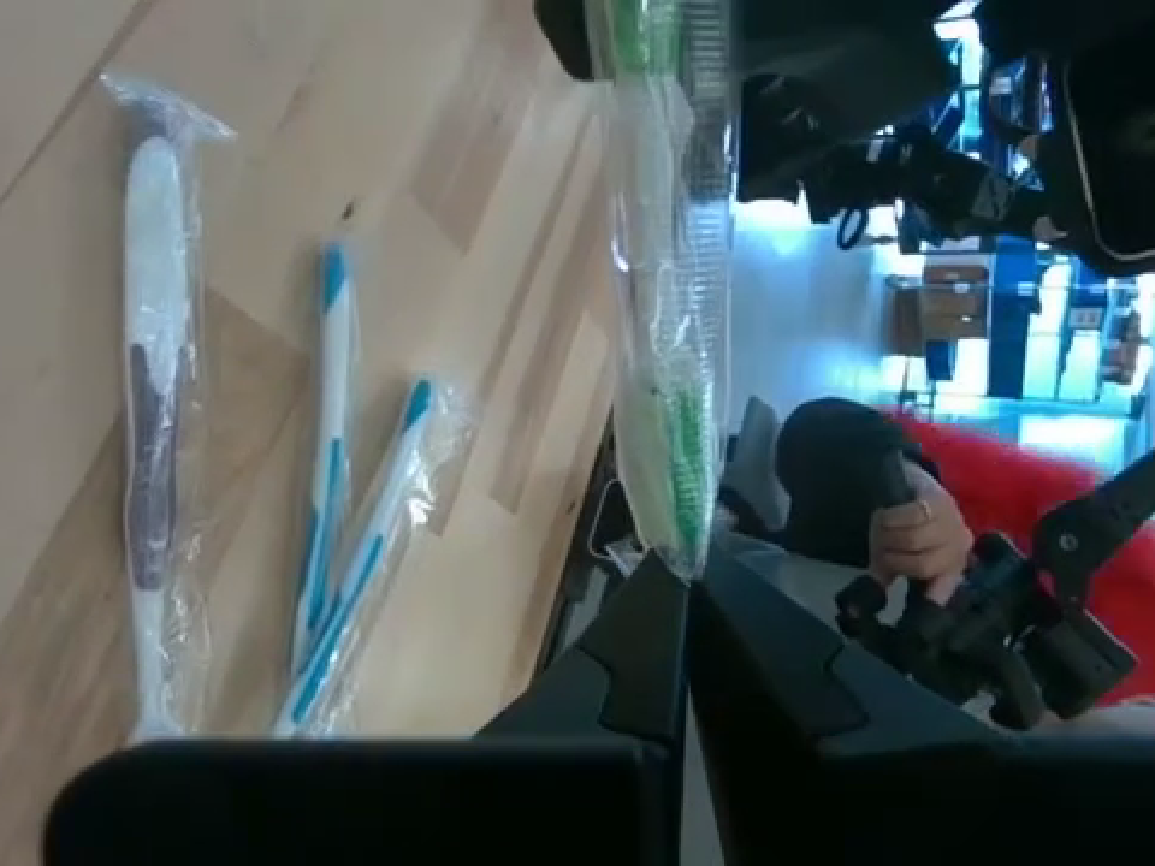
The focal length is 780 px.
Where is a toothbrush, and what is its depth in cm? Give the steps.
Position in the image: (328, 484)
Edge pixels: (312, 642), (344, 258)
Apparent size = √((344 − 312)² + (642 − 258)²) = 385 px
Actual size ≈ 12.0 cm
Depth = focal length × actual size ÷ apparent size = 780 × 12.0 ÷ 385 = 24.3 cm
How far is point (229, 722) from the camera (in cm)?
22.5
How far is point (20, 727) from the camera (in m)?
0.17
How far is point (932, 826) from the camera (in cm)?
4.0
